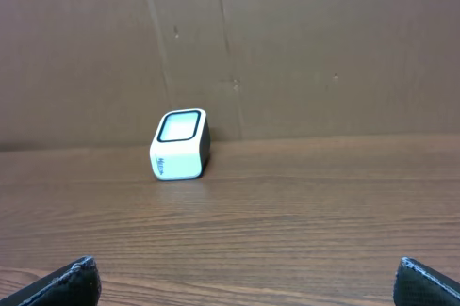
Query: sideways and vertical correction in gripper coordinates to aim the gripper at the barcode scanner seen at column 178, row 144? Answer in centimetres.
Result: Move the gripper 11.7 cm to the left and 11.8 cm down.
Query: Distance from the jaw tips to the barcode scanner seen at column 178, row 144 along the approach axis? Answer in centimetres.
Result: 41.5 cm in the pointing direction.
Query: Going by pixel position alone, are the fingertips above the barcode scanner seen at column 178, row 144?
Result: No.
